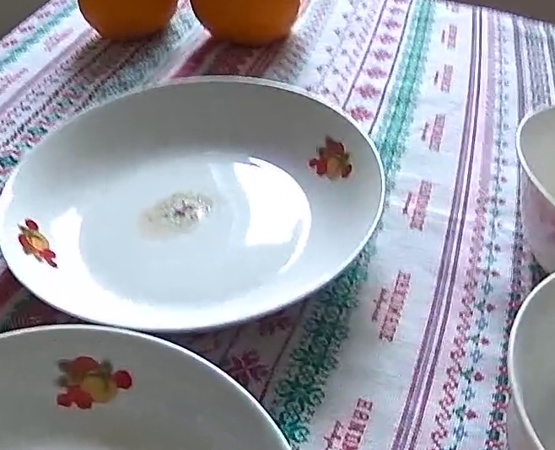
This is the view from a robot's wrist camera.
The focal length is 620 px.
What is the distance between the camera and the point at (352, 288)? In this image, the depth of the point at (352, 288) is roughly 11.0 in.
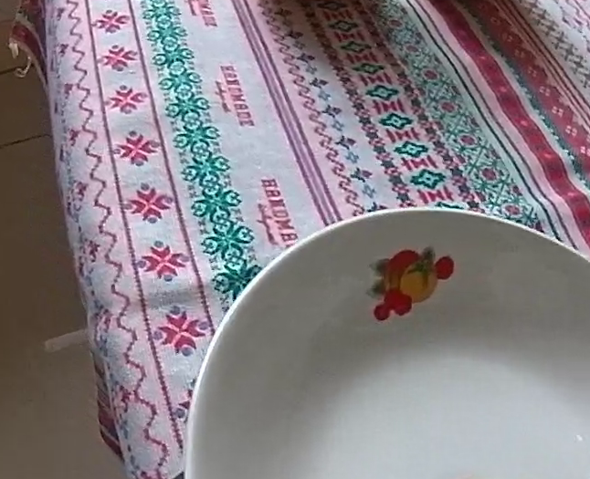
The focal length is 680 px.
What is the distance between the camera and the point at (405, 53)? In this image, the depth of the point at (405, 53) is roughly 13.4 in.
